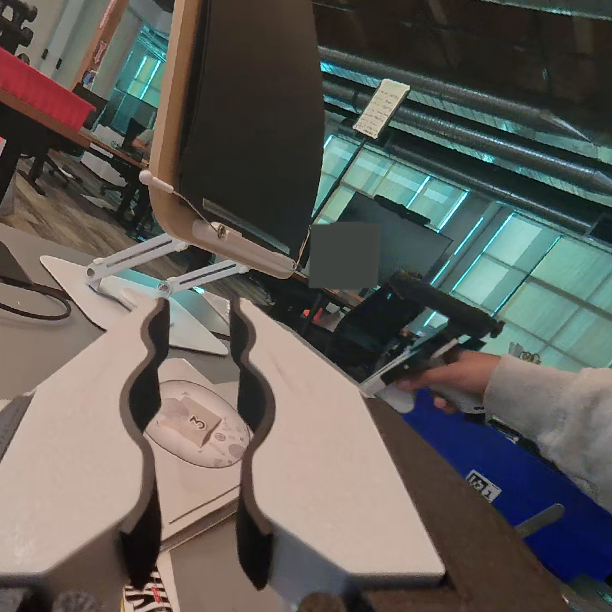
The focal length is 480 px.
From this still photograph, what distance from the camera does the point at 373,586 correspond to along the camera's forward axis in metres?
0.06

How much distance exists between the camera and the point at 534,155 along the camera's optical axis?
572.4cm

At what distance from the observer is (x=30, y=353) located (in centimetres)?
31.5

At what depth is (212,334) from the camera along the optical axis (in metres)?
0.64

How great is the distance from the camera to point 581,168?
550.8 centimetres

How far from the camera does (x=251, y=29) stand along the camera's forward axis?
45.4 cm

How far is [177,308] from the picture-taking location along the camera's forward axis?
0.65 m

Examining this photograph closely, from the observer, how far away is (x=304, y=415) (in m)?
0.09

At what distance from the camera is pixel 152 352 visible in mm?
102

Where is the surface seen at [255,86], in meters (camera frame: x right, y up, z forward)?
(-0.056, 0.204, 0.471)
